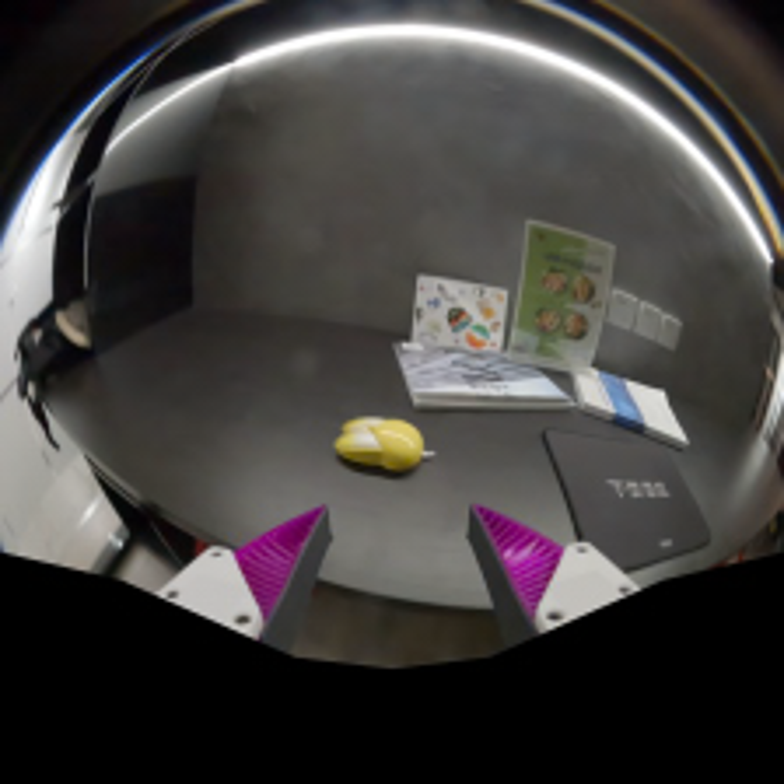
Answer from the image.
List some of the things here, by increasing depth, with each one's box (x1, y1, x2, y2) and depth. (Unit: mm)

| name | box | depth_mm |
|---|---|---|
| yellow computer mouse | [336, 416, 430, 472] | 314 |
| white book | [396, 343, 574, 410] | 508 |
| white blue paper stack | [574, 368, 690, 448] | 526 |
| green menu sign | [508, 220, 616, 368] | 547 |
| white wall socket | [609, 290, 640, 329] | 586 |
| white patterned card | [410, 276, 508, 350] | 650 |

